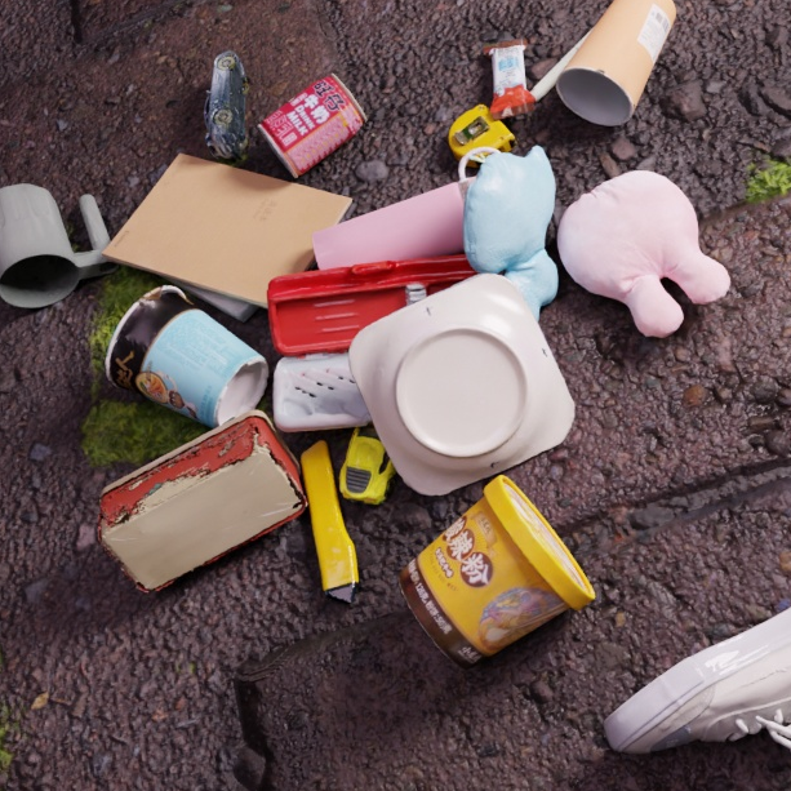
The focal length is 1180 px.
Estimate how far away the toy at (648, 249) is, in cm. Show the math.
Endpoints: (581, 196), (677, 329)
True span ≈ 14.4 cm
Span in the image = √((677 - 581)² + (329 - 196)²) = 164 px
Depth = focal length · true span / span in the image = 1180 · 14.4 / 164 = 103.6 cm
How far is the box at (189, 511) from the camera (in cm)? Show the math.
Endpoints: (108, 550), (291, 454)
True span ≈ 17.8 cm
Span in the image = √((291 - 108)² + (550 - 454)²) = 207 px
Depth = focal length · true span / span in the image = 1180 · 17.8 / 207 = 101.5 cm
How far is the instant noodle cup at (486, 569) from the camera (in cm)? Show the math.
Endpoints: (423, 628), (554, 530)
True span ≈ 12.8 cm
Span in the image = √((554 - 423)² + (628 - 530)²) = 164 px
Depth = focal length · true span / span in the image = 1180 · 12.8 / 164 = 92.1 cm
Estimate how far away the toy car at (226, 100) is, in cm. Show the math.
Endpoints: (225, 51), (226, 161)
True span ≈ 11.6 cm
Span in the image = √((226 - 225)² + (161 - 51)²) = 110 px
Depth = focal length · true span / span in the image = 1180 · 11.6 / 110 = 124.4 cm
